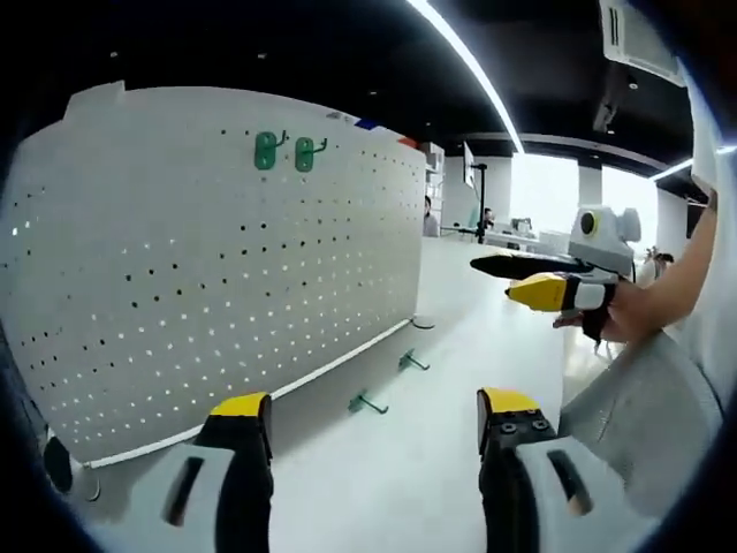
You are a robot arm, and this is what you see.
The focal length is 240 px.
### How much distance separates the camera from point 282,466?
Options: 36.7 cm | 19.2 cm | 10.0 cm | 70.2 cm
19.2 cm

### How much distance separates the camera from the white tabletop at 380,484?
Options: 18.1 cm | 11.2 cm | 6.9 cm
18.1 cm

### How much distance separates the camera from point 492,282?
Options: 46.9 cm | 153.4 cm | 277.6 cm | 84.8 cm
84.8 cm

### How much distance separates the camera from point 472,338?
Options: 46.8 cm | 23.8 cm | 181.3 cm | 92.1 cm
46.8 cm

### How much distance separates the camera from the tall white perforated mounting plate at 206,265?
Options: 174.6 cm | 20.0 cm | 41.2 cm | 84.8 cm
20.0 cm

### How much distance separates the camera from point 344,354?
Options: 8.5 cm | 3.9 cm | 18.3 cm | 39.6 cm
39.6 cm

